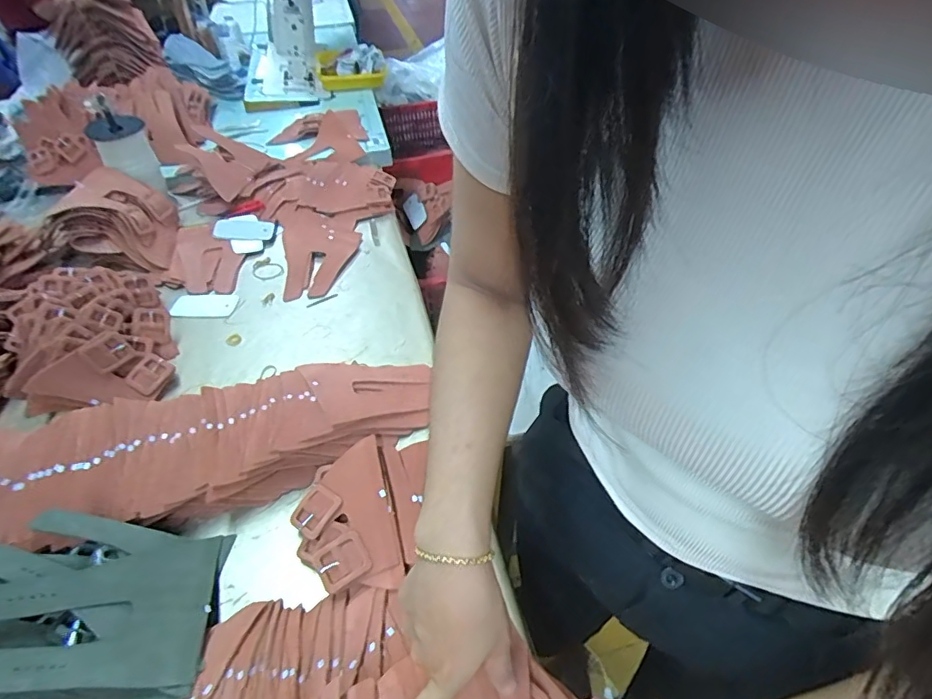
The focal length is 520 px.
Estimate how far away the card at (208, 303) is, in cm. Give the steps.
Endpoints: (172, 305), (237, 305)
Actual size ≈ 10.7 cm
Size in pixels = 237 - 172 = 65 px
Depth = focal length * actual size / size in pixels = 520 * 10.7 / 65 = 85.6 cm
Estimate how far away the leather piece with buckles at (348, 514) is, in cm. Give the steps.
Endpoints: (372, 435), (372, 587)
Actual size ≈ 16.2 cm
Size in pixels = 587 - 435 = 152 px
Depth = focal length * actual size / size in pixels = 520 * 16.2 / 152 = 55.4 cm
